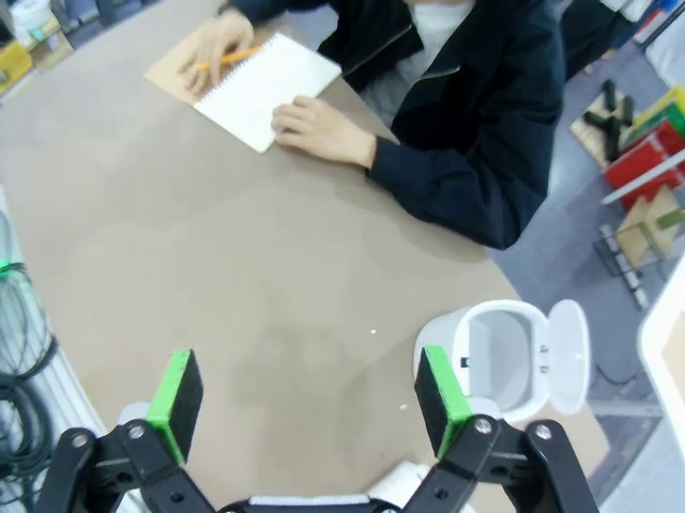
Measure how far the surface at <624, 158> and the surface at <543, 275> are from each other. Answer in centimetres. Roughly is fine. 80 cm
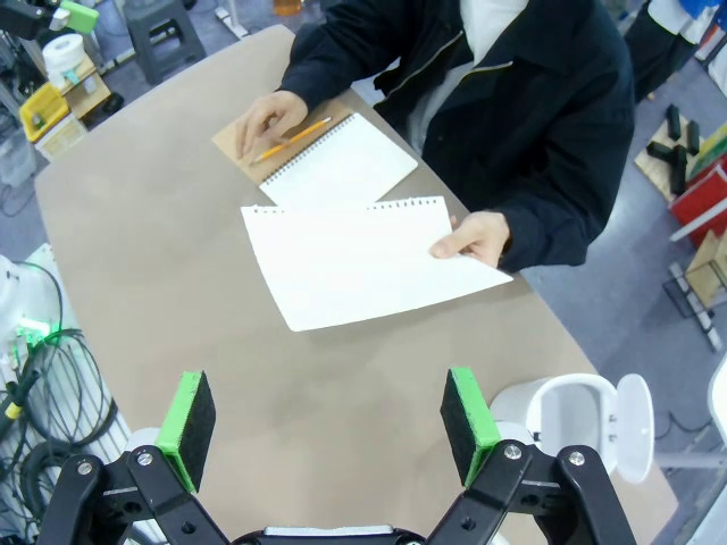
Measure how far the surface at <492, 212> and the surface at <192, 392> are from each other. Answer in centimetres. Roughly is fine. 42 cm
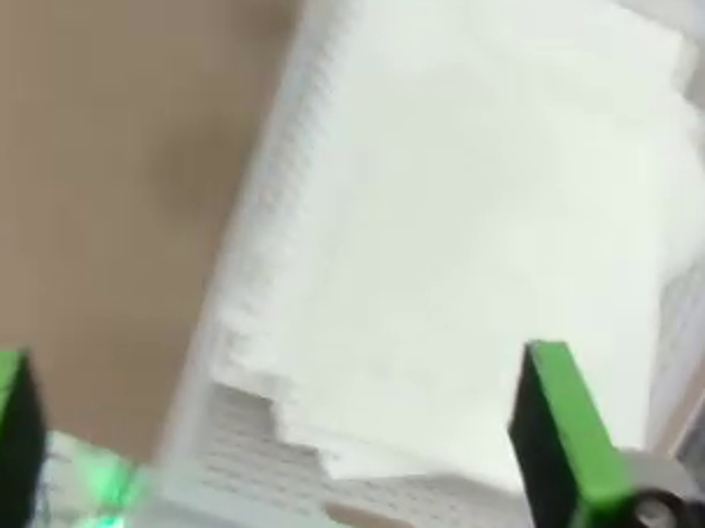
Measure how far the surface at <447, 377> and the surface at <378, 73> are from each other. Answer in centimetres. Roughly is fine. 16 cm
